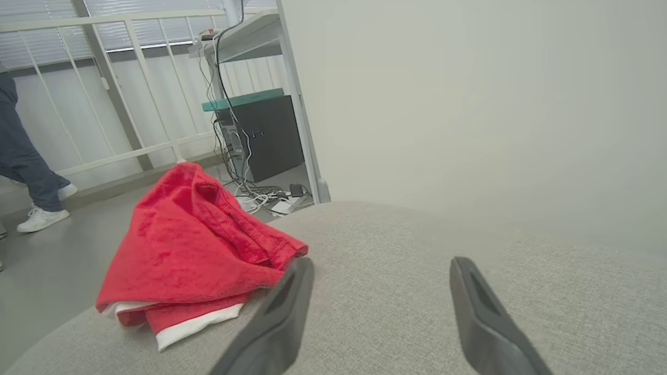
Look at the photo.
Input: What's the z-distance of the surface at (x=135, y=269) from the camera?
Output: It's roughly 299 mm from the lens.
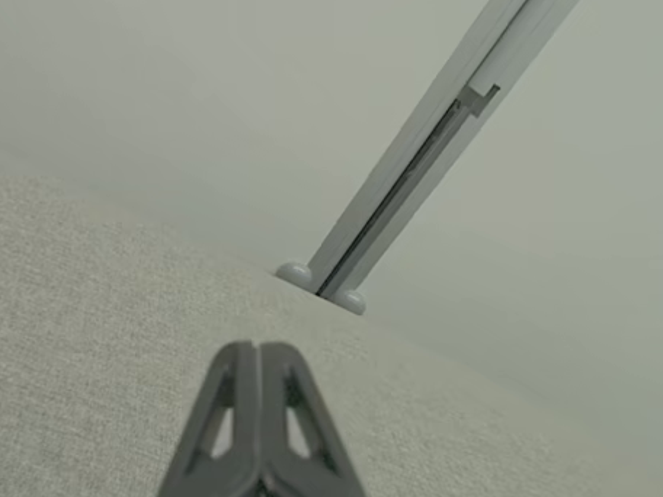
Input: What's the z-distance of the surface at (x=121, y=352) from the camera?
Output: It's roughly 287 mm from the lens.
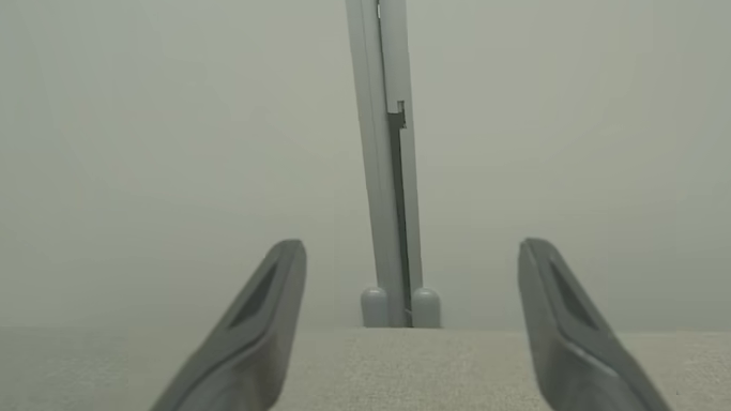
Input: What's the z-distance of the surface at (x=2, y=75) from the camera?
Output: It's roughly 761 mm from the lens.
